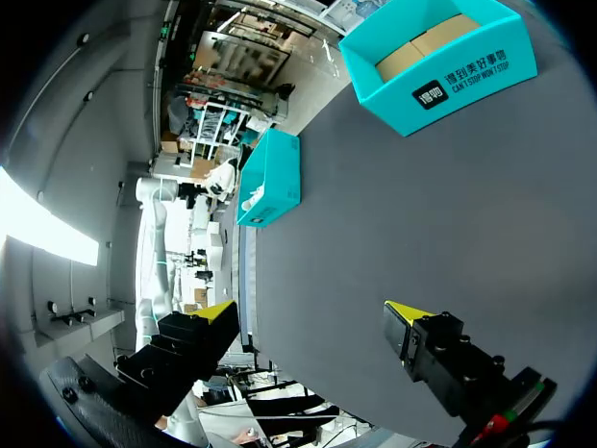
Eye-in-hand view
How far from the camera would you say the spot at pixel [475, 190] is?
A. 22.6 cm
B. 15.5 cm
A
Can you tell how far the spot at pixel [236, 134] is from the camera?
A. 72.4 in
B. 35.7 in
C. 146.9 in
C
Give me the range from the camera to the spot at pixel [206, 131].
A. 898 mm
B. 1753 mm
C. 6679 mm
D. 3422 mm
D
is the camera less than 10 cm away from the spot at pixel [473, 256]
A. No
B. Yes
A
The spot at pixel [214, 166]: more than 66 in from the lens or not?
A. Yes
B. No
A
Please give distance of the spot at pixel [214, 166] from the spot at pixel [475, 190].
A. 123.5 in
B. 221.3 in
A
